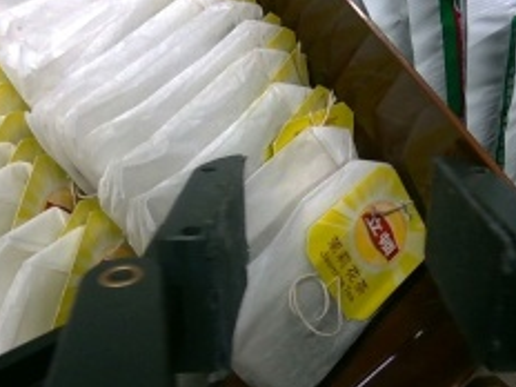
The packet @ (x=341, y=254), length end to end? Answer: 2.3 inches
